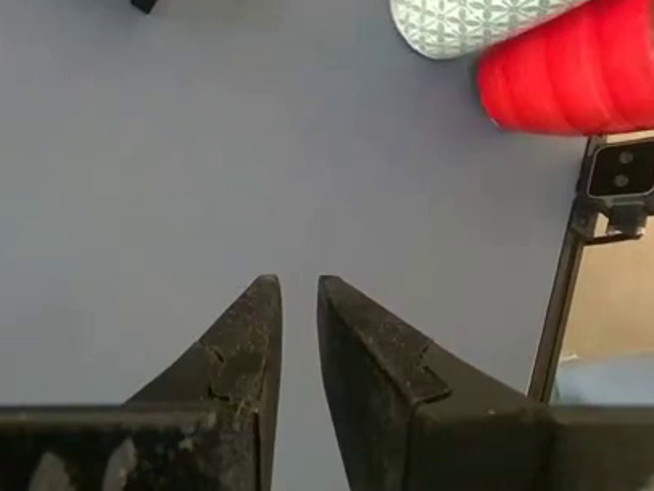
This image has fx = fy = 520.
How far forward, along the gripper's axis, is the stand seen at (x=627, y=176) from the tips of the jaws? 23.3 cm
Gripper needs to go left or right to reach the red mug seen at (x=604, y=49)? Right
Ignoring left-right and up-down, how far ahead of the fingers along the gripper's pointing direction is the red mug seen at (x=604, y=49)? 16.4 cm
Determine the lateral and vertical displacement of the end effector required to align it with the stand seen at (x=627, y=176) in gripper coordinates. Right: 23.7 cm, down: 4.3 cm
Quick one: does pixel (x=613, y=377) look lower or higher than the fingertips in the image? Lower
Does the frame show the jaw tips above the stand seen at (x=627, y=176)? No
